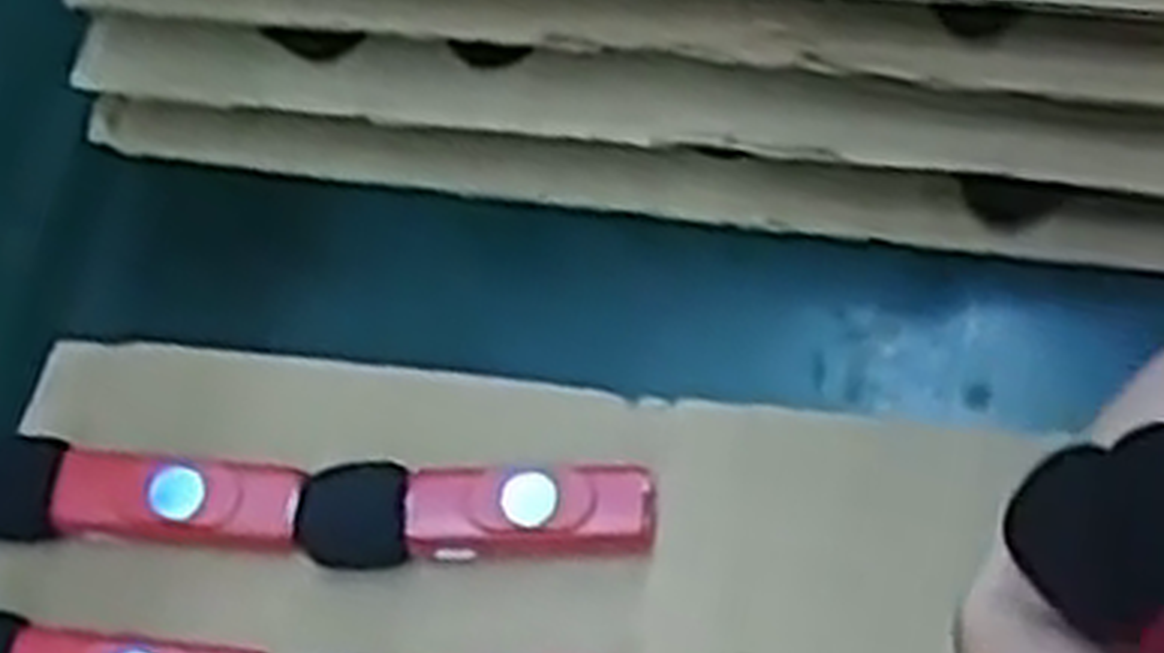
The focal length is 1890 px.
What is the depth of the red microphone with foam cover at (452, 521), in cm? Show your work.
Edges: (296, 514), (655, 514)
True size: about 6.8 cm
Size in the image = 655 - 296 = 359 px
Distance from the camera = focal length * true size / size in the image = 1890 * 6.8 / 359 = 35.8 cm
